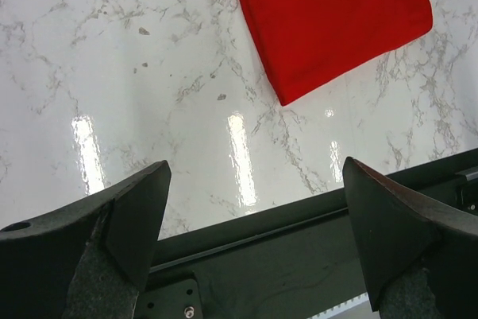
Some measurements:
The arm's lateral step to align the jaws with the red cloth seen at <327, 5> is 3.5 inches right.
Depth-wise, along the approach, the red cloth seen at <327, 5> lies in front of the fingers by 11.1 inches.
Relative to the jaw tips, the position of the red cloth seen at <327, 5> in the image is higher.
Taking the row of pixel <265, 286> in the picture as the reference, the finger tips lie above it.
